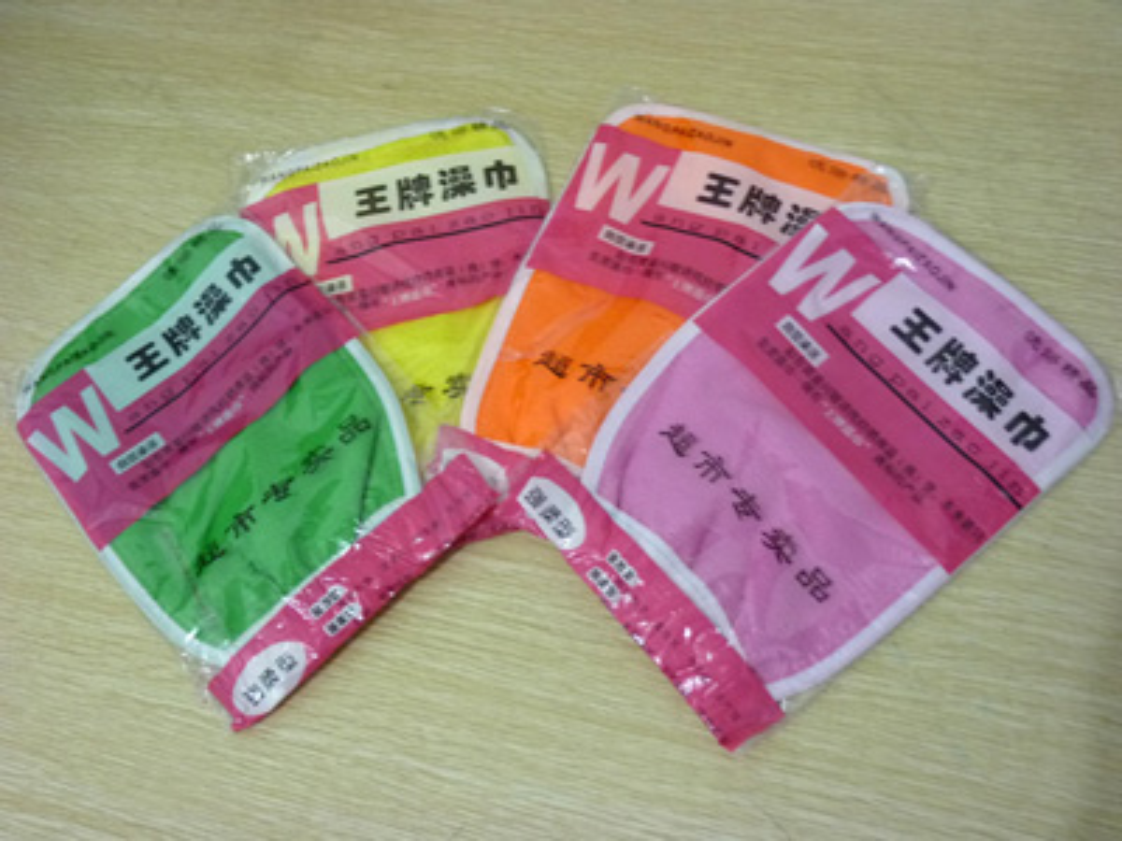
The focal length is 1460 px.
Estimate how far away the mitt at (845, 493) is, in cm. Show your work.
Edge pixels: (716, 683), (1085, 348)
Actual span ≈ 20.2 cm
Apparent span = √((1085 − 716)² + (683 − 348)²) = 498 px
Depth = focal length × actual span / apparent span = 1460 × 20.2 / 498 = 59.2 cm
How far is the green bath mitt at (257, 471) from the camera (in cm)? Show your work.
Edge pixels: (105, 300), (376, 617)
Actual span ≈ 18.4 cm
Apparent span = √((376 − 105)² + (617 − 300)²) = 417 px
Depth = focal length × actual span / apparent span = 1460 × 18.4 / 417 = 64.4 cm
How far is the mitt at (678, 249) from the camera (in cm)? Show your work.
Edge pixels: (468, 431), (827, 151)
Actual span ≈ 19.5 cm
Apparent span = √((827 − 468)² + (431 − 151)²) = 455 px
Depth = focal length × actual span / apparent span = 1460 × 19.5 / 455 = 62.6 cm
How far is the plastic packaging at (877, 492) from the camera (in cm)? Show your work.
Edge pixels: (674, 585), (1026, 296)
Actual span ≈ 18.4 cm
Apparent span = √((1026 − 674)² + (585 − 296)²) = 455 px
Depth = focal length × actual span / apparent span = 1460 × 18.4 / 455 = 59.0 cm
